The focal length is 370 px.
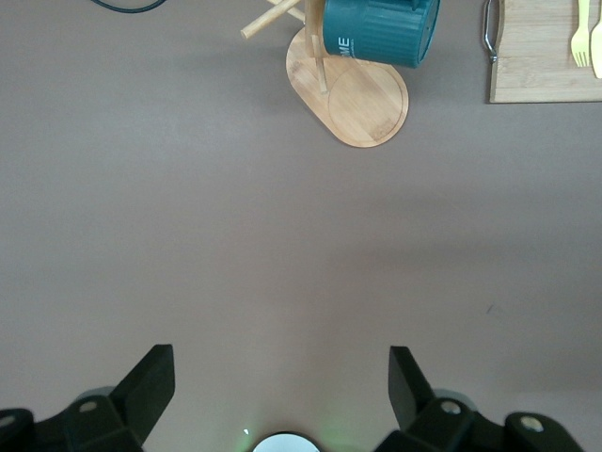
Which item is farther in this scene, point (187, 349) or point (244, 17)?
point (187, 349)

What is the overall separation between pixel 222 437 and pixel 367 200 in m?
0.54

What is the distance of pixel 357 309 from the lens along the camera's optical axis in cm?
66.4

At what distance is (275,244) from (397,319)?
26.3 cm

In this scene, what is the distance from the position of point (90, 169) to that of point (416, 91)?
1.832 feet

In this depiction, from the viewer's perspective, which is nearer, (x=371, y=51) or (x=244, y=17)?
(x=371, y=51)

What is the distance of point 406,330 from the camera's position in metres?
0.67

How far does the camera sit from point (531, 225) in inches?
24.84

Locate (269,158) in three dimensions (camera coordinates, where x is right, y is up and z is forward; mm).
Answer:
(-58, 119, 611)

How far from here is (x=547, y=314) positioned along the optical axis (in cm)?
66.3

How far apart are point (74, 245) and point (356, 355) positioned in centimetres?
54.7

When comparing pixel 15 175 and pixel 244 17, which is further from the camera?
pixel 15 175

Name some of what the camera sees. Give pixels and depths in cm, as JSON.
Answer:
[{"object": "rack", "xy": [357, 89], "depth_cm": 58.0}, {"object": "cutting board", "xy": [536, 56], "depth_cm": 56.2}]

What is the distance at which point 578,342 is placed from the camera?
674 millimetres

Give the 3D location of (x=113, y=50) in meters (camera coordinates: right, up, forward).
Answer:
(-0.305, 0.288, 0.578)

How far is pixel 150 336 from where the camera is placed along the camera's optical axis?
26.63 inches

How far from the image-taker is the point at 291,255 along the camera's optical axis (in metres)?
0.64

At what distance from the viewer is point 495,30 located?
0.56 metres
